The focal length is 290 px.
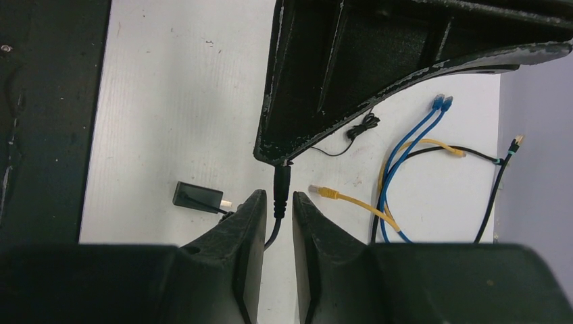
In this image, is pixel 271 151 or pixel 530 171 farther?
pixel 530 171

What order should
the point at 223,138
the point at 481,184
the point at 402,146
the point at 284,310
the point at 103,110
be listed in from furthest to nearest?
the point at 481,184 → the point at 402,146 → the point at 284,310 → the point at 223,138 → the point at 103,110

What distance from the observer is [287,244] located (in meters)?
0.40

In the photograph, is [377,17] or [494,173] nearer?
[377,17]

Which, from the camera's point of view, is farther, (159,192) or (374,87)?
(159,192)

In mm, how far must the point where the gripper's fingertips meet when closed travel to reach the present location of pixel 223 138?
234

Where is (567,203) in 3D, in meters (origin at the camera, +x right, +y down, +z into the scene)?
(0.501, 0.074, 0.513)

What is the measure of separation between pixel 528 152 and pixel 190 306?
73.3 cm

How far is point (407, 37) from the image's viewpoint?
10.5 cm

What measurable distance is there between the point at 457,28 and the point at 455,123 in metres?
0.52

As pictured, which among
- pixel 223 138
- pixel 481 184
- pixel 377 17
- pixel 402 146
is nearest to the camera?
pixel 377 17

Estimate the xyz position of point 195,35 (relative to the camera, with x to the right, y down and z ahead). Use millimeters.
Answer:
(-108, -154, 355)

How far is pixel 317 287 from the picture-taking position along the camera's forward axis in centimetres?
6.0

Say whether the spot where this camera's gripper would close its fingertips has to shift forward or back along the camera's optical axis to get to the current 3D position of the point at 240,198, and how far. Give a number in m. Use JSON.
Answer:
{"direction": "forward", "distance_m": 0.224}

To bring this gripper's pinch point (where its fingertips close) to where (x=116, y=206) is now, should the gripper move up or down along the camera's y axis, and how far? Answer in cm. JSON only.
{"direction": "down", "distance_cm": 3.1}

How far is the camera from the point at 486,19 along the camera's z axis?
94mm

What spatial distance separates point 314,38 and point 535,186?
2.164 ft

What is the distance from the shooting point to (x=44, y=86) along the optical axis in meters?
0.29

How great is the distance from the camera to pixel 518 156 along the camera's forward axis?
593mm

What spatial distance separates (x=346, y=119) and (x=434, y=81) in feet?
1.60

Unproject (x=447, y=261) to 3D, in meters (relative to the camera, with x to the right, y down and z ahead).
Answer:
(0.018, 0.011, 0.033)

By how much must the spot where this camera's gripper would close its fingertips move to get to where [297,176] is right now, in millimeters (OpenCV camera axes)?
(21, 3, 258)

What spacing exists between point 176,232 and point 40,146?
0.530 ft

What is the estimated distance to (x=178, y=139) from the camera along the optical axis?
34.4 cm

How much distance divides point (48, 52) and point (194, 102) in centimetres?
14.8

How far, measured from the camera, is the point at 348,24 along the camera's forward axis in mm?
108

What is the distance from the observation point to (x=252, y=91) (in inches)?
15.10
